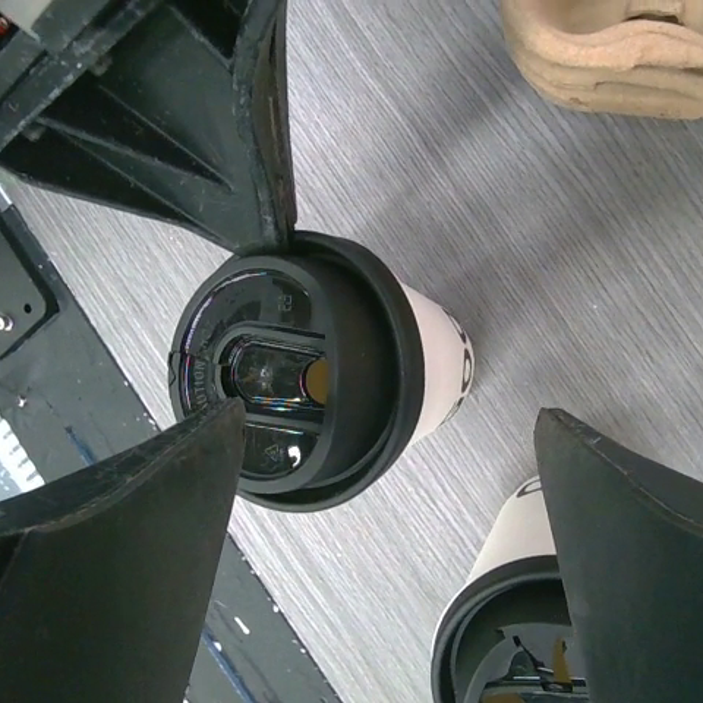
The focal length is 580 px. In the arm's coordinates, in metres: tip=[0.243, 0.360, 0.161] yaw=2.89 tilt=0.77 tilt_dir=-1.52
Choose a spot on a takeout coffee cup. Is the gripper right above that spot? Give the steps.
Takeout coffee cup: at (347, 366)
Going straight down, the gripper lands at: (400, 408)
Offset right in the image ≈ -0.012 m
Offset up in the image ≈ 0.014 m
Image right, in the arm's axes = (cos(yaw), sin(yaw)) = (cos(2.89), sin(2.89)) = (-0.969, 0.249)
Image up, in the arm's axes = (-sin(yaw), cos(yaw)) = (-0.249, -0.969)
Move = offset right × image right + offset up × image up = -0.012 × (-0.969, 0.249) + 0.014 × (-0.249, -0.969) = (0.008, -0.017) m
Goal = tip + move = (0.243, 0.360) + (0.008, -0.017) = (0.251, 0.343) m
Distance to move = √(0.008² + (-0.017)²) = 0.019 m
Lined up (within 0.02 m)? 0.019 < 0.02, so yes
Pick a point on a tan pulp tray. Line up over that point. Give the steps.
Tan pulp tray: at (677, 59)
Going straight down, the gripper lands at: (400, 408)
Offset right in the image ≈ 0.073 m
Offset up in the image ≈ 0.103 m
Image right, in the arm's axes = (cos(yaw), sin(yaw)) = (cos(2.89), sin(2.89)) = (-0.969, 0.249)
Image up, in the arm's axes = (-sin(yaw), cos(yaw)) = (-0.249, -0.969)
Move = offset right × image right + offset up × image up = 0.073 × (-0.969, 0.249) + 0.103 × (-0.249, -0.969) = (-0.096, -0.082) m
Goal = tip + move = (0.243, 0.360) + (-0.096, -0.082) = (0.147, 0.278) m
Distance to move = √((-0.096)² + (-0.082)²) = 0.126 m
Lined up before the move (within 0.02 m)? 0.126 ≥ 0.02, so no
